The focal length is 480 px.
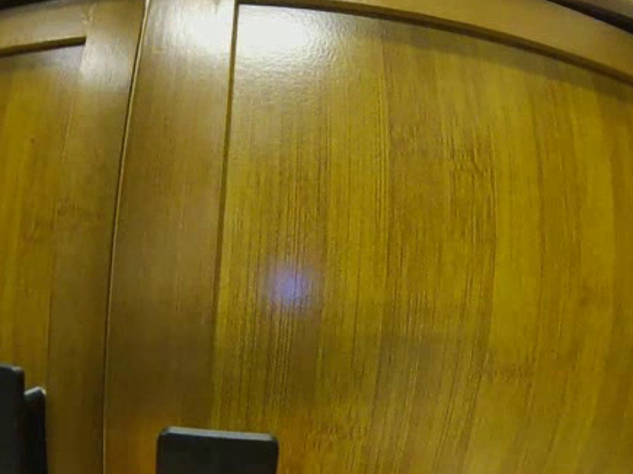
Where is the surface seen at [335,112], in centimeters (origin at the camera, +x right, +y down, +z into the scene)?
(0.9, -5.4, 17.5)

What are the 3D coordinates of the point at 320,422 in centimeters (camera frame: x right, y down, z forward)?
(0.5, 7.9, 16.5)

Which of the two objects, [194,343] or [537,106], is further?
[537,106]

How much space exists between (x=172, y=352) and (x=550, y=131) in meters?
0.189

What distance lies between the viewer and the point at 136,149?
0.533 feet

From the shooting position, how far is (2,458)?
0.126m

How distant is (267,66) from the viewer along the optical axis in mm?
173

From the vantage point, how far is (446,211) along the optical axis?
177mm

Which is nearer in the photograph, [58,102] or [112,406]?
[112,406]

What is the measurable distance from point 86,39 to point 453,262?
0.649ft

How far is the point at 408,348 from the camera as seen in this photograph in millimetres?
171

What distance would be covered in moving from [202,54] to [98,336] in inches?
5.30

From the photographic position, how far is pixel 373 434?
16.7 cm

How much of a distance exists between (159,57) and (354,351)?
0.149 m

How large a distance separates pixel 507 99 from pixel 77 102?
0.188 metres

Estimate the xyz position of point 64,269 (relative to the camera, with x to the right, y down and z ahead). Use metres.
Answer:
(-0.102, 0.014, 0.169)

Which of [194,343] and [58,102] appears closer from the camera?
[194,343]

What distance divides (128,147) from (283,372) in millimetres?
112

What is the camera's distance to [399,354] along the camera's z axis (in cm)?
17.1

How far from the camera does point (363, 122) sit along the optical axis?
0.579 ft

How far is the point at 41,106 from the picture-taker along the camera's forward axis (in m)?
0.181
